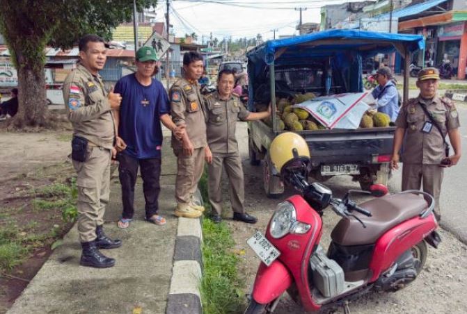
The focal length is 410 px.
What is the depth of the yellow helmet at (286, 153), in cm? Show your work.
Endpoints: (270, 158), (306, 141)
True size ~ 25.6 cm
Apparent size = sqrt((306 - 270)**2 + (158 - 141)**2) = 40 px
Distance from the camera = focal length * true size / apparent size = 410 * 25.6 / 40 = 262.4 cm
